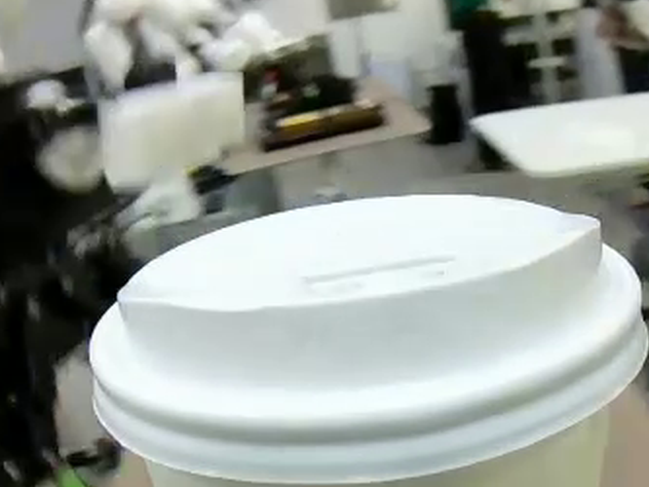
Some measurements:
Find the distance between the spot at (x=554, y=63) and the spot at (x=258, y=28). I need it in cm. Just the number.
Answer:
300.8
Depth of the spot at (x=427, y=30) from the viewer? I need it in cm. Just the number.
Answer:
620.8
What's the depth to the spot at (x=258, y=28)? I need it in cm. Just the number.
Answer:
214.7
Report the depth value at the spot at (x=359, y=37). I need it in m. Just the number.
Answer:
6.172
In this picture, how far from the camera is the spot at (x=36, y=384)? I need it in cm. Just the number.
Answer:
23.5
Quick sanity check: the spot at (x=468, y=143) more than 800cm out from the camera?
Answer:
nope
